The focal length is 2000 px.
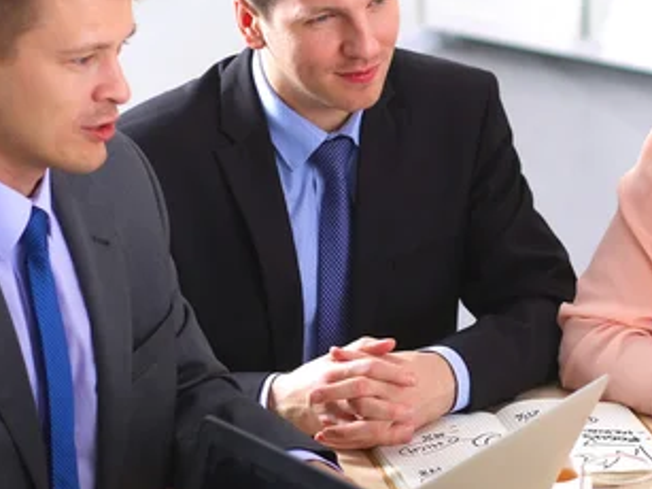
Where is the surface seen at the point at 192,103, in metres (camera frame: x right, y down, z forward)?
(-0.20, -0.21, 2.95)

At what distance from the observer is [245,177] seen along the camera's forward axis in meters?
2.90

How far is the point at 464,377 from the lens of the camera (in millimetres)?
2579

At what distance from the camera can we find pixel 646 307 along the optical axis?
2737mm

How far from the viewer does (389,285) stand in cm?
298

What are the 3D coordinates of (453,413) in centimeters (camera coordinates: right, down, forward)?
(17, 22, 259)

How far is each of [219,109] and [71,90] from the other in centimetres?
65

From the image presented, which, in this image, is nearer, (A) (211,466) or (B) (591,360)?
(A) (211,466)

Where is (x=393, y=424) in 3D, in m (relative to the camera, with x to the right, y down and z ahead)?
(0.08, 0.22, 2.47)

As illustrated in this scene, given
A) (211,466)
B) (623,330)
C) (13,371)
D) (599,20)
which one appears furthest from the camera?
(599,20)

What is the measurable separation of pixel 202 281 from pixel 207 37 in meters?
3.09

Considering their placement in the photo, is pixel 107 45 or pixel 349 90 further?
pixel 349 90

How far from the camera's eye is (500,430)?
253cm

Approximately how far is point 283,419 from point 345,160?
60cm

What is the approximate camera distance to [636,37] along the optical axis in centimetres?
635

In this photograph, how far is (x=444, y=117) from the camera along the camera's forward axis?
2991mm

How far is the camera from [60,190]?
2.39 metres

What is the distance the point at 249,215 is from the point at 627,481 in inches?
36.3

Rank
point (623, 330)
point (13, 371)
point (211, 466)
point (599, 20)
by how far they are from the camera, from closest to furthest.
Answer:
point (211, 466), point (13, 371), point (623, 330), point (599, 20)

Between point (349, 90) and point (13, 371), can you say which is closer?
point (13, 371)

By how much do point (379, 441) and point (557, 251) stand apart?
60cm

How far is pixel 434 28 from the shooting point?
22.5 feet

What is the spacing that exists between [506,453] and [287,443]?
518mm
